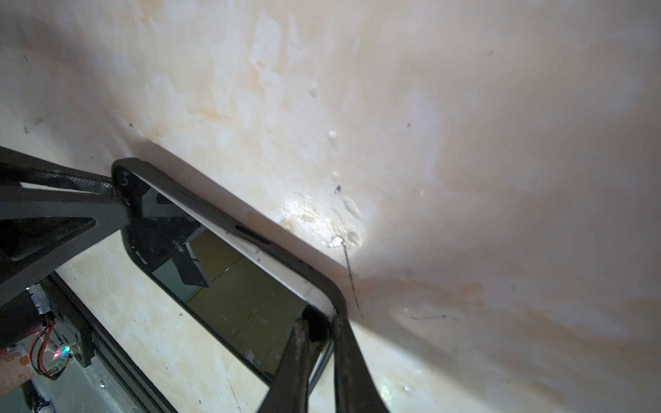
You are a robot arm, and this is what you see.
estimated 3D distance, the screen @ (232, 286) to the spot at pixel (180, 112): 8.7 cm
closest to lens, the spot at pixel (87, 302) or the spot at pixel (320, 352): the spot at pixel (320, 352)
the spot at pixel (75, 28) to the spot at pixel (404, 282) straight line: 22.9 cm
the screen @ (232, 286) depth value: 11.7 cm
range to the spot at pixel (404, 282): 8.5 cm
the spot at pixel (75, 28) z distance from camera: 14.2 cm
